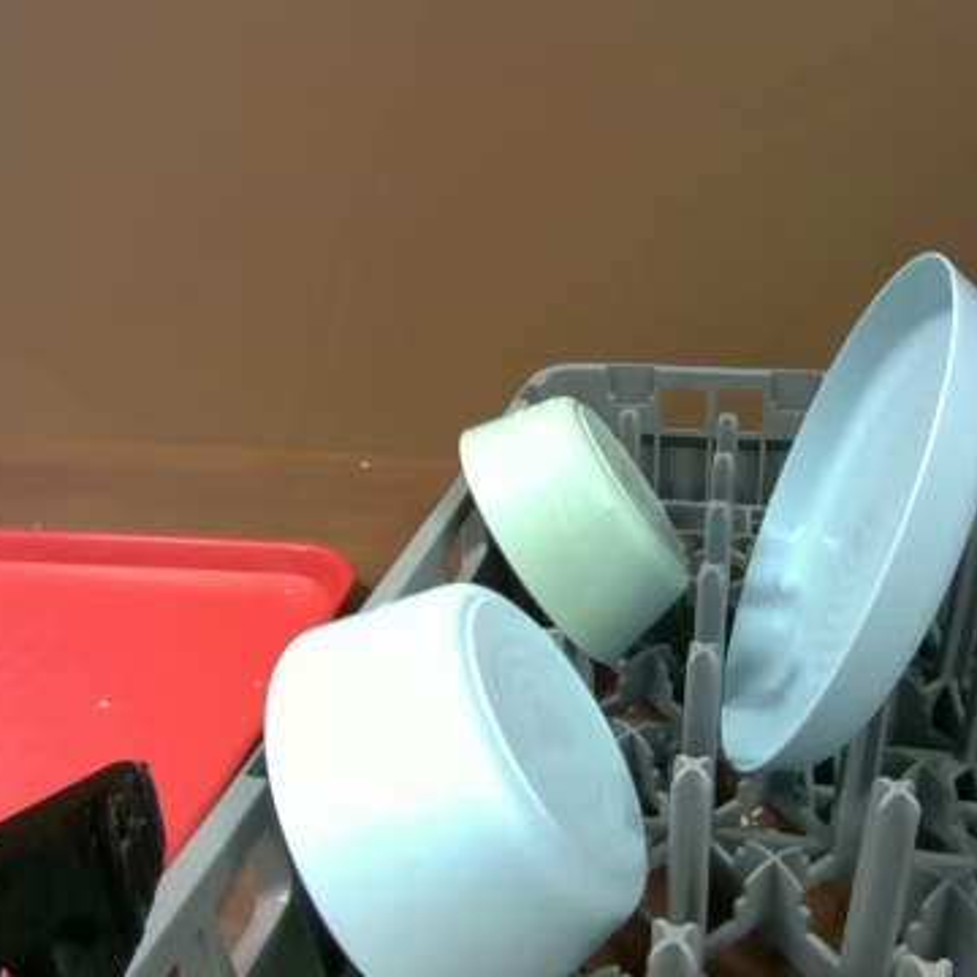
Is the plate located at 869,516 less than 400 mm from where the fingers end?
Yes
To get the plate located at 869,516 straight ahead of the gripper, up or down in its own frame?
Down
